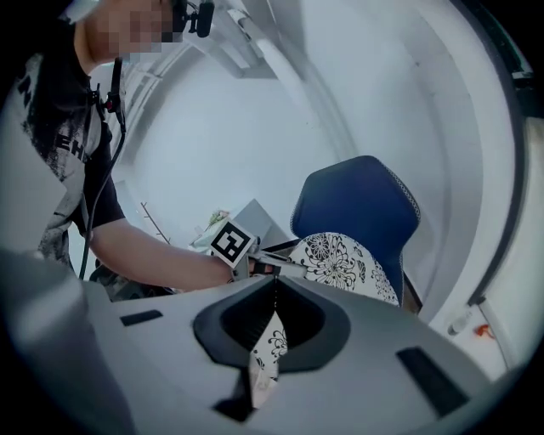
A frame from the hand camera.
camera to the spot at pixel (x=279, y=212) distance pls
Looks like 1491 millimeters.
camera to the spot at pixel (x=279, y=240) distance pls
Looks like 1657 millimeters.
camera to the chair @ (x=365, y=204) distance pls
Looks like 369 millimeters.
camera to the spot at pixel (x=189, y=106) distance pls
Looks like 1147 millimeters.
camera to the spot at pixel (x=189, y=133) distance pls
Looks like 1297 millimeters.
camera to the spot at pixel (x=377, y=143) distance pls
Looks like 466 millimeters.
